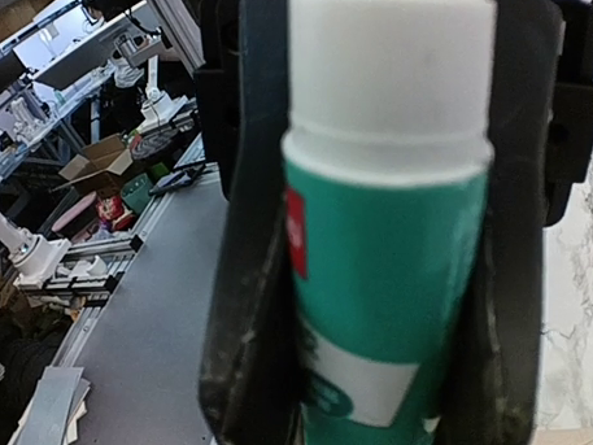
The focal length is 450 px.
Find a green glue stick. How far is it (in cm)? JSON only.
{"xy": [389, 149], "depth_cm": 3.5}
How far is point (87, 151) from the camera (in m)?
2.858
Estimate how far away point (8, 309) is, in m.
1.950
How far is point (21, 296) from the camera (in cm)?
204.4
